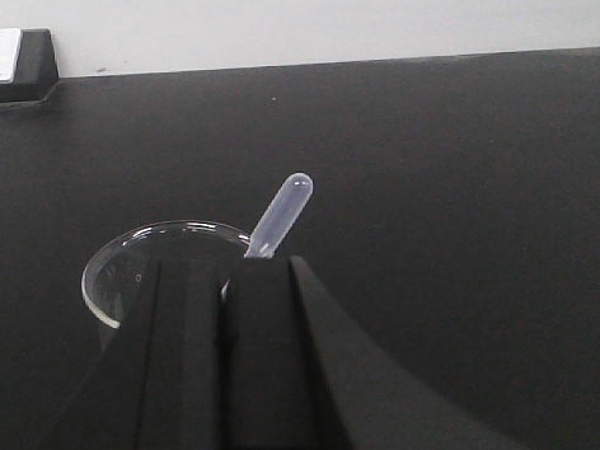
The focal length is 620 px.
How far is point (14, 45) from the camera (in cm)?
79.1
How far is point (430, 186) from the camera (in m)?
0.504
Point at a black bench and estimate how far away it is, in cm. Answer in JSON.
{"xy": [451, 183], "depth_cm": 50.4}
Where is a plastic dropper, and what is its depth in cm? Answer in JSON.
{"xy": [277, 214], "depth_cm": 23.8}
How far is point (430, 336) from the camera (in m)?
0.347
